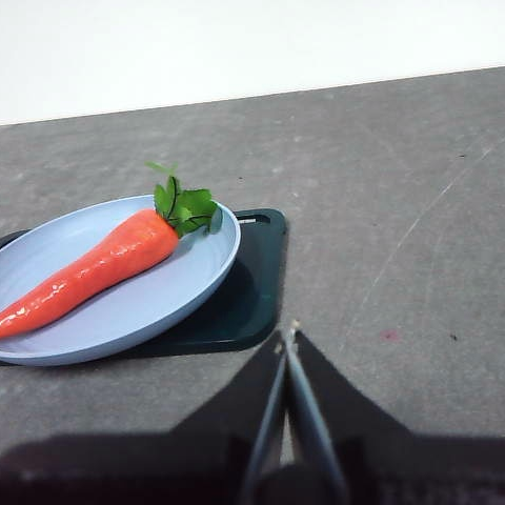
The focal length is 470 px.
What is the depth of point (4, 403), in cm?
28.3
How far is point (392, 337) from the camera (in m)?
0.283
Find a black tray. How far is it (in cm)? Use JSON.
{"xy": [235, 320], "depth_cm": 30.6}
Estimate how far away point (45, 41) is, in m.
0.705
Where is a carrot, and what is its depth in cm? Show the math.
Pixel: (146, 237)
Edge pixels: (28, 331), (205, 189)
Size in the image = √((205 - 28)² + (331 - 189)²) = 227 px
True size ≈ 15.7 cm
Distance from the camera = focal length · true size / size in the image = 470 · 15.7 / 227 = 32.5 cm
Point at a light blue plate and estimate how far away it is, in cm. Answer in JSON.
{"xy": [135, 310], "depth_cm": 32.3}
